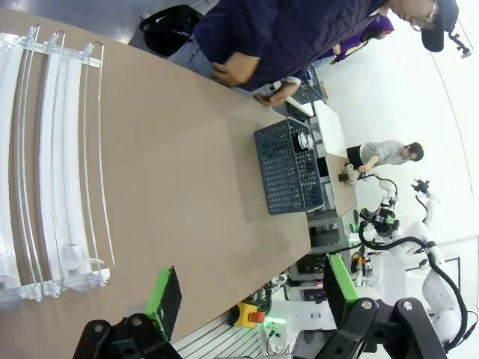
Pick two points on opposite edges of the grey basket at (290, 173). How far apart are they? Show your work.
Real size ≈ 27.8 cm
Edge pixels: (280, 122), (297, 212)
Size in the image = sqrt((297 - 280)^2 + (212 - 122)^2) = 92 px
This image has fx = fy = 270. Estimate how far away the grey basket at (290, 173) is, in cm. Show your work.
Depth = focal length * real size / size in the image = 270 * 27.8 / 92 = 81.6 cm
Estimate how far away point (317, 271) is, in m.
2.757
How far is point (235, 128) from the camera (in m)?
0.774
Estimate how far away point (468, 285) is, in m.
3.136
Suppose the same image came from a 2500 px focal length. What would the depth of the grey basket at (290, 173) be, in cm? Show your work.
Depth = focal length * real size / size in the image = 2500 * 27.8 / 92 = 755.4 cm
